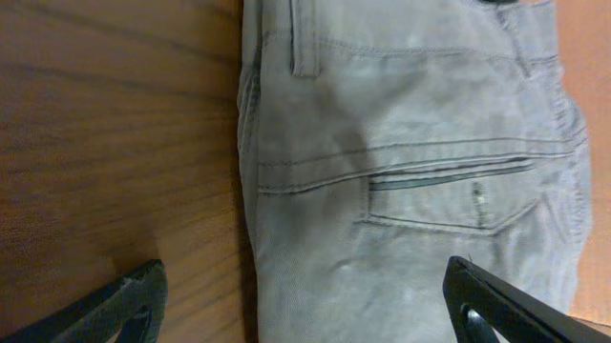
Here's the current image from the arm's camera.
end effector line-up move for the grey shorts located at (412, 137) ... right 49 mm / up 27 mm
depth at the grey shorts located at (412, 137) ... 137 mm
